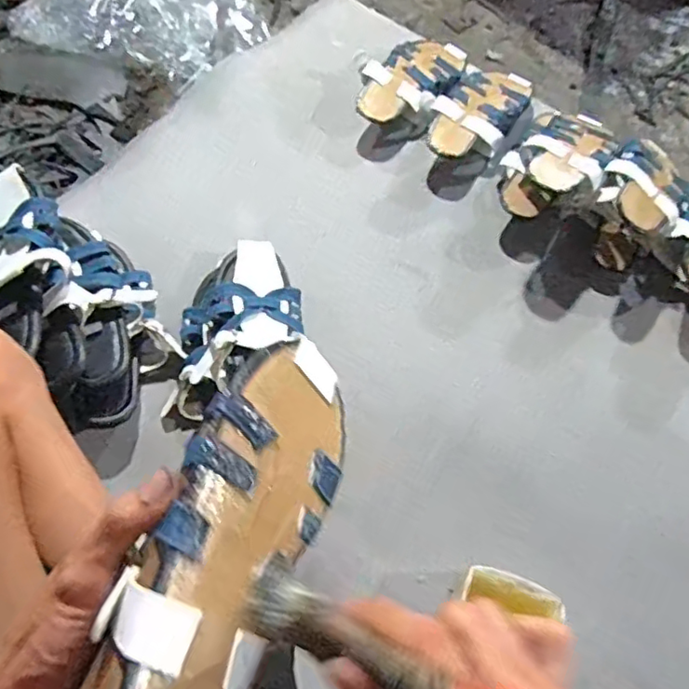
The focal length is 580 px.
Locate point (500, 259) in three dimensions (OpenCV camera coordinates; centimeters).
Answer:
(20.7, -11.3, 77.3)

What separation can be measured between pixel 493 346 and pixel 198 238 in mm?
385

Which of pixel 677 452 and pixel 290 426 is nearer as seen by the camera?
pixel 290 426

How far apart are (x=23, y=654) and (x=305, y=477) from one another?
15.4cm

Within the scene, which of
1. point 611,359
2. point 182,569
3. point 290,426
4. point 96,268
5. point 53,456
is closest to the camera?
point 182,569

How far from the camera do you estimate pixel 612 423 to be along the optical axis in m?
0.681

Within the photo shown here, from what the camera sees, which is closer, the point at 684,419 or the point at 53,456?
the point at 53,456

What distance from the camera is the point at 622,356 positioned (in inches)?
28.52

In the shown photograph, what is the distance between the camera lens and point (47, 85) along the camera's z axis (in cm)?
84.6

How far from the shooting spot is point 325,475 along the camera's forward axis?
33.4 cm

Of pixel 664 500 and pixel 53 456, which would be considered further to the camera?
pixel 664 500

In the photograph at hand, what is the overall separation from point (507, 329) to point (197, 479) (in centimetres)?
54.0

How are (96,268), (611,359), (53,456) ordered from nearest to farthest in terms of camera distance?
(53,456) → (96,268) → (611,359)

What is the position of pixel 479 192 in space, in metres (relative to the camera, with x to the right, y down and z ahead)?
(0.189, -0.212, 0.814)

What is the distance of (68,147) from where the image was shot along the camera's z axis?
0.796m

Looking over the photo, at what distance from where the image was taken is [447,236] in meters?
0.784

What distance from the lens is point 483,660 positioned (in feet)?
0.818

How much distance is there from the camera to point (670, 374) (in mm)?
714

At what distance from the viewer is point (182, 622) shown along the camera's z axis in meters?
0.246

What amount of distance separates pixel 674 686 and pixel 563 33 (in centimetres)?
92.5

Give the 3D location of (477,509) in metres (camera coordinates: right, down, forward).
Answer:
(0.146, 0.182, 0.644)

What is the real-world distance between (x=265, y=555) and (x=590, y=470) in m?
0.488

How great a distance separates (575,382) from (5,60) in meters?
0.934
